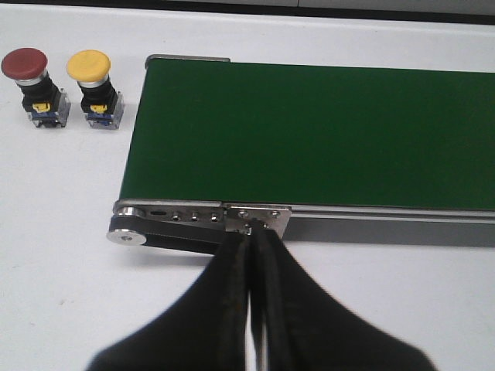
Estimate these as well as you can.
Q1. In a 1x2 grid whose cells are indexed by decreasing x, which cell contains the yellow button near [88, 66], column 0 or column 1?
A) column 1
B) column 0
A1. A)

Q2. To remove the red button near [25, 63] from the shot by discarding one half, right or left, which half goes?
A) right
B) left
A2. B)

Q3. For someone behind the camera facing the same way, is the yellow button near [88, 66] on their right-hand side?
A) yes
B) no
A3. B)

